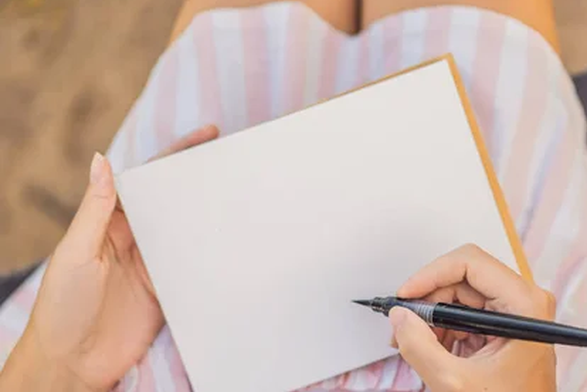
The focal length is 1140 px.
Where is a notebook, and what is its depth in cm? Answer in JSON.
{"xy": [312, 232], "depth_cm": 67.5}
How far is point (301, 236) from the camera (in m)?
0.68
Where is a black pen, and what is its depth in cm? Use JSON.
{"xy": [496, 323], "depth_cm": 58.5}
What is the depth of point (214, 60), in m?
0.75
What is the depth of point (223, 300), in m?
0.68
